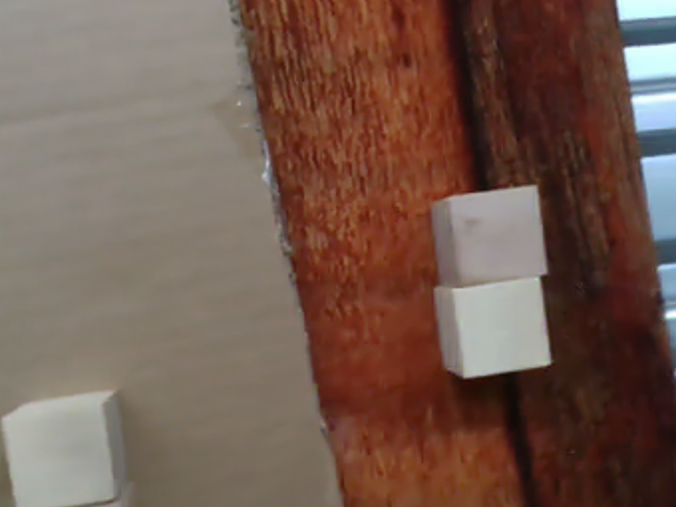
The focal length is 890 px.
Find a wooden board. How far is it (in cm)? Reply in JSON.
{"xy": [376, 269], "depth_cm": 32.0}
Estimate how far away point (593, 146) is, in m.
0.326
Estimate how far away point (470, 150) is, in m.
0.320
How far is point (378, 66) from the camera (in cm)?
31.5
